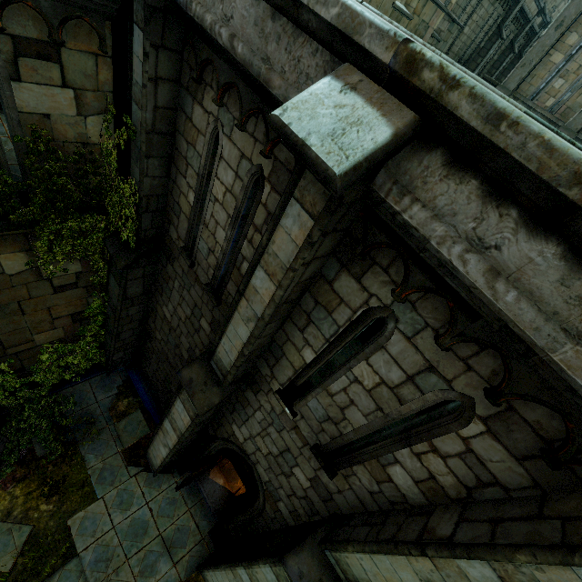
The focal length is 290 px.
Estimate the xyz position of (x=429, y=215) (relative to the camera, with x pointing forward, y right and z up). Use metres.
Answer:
(2.04, 0.97, 0.53)

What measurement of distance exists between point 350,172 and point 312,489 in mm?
4884

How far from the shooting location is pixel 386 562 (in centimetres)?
316

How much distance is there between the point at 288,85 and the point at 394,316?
2.29 meters

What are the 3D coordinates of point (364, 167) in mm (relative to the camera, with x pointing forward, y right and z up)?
(1829, 460, 775)

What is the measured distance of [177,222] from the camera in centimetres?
548

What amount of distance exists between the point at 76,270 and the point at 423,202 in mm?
7332

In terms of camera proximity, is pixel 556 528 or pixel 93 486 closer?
pixel 556 528

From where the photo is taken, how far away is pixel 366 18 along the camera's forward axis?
186cm

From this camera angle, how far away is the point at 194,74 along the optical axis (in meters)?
3.75

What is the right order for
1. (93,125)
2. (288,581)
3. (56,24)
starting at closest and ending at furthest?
(56,24) → (288,581) → (93,125)

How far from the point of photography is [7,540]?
6.51 m

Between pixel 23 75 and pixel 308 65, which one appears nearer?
pixel 308 65

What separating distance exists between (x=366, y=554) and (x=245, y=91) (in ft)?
17.9

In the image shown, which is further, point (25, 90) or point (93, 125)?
point (93, 125)

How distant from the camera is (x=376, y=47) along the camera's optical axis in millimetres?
1862

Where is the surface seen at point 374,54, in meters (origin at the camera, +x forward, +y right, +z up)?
(1.88, 0.54, 1.53)

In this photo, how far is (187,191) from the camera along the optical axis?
4.86 meters

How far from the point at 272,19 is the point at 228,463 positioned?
33.9 ft

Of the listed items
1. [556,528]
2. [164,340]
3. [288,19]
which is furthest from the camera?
[164,340]

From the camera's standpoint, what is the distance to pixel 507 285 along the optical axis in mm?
1839

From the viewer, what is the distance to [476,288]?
2.04 metres

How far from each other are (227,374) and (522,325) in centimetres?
389
